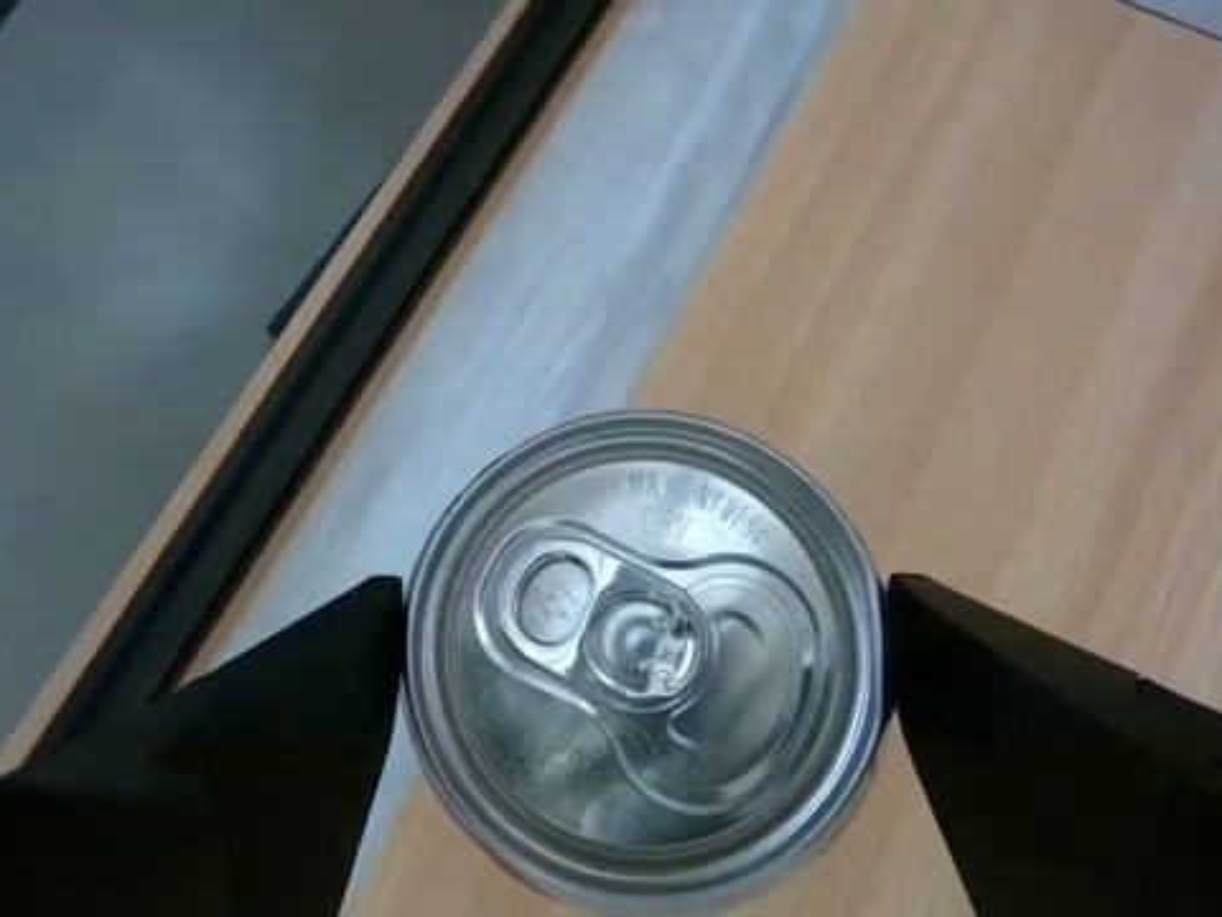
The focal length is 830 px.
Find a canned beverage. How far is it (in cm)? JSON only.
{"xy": [650, 666], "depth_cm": 8.7}
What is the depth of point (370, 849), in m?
0.202
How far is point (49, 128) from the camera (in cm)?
127.2
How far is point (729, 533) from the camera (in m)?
0.090
